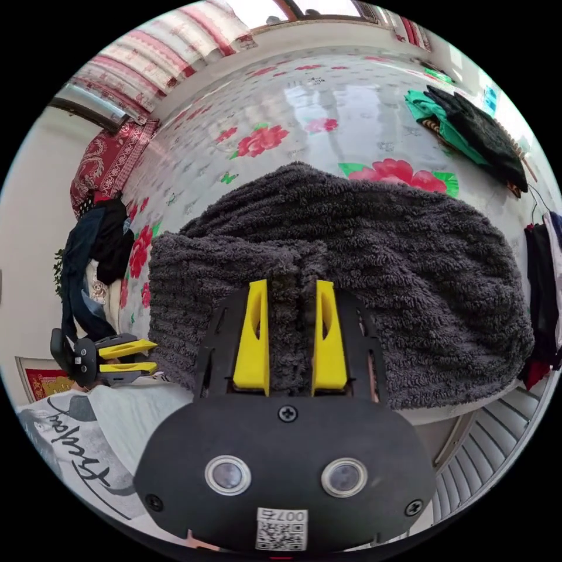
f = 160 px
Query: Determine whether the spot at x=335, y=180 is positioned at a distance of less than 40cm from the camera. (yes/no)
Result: Yes
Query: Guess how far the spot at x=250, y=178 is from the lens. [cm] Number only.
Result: 32.9
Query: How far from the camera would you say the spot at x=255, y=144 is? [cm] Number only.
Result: 34.7
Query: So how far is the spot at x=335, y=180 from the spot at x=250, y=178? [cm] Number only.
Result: 22.8
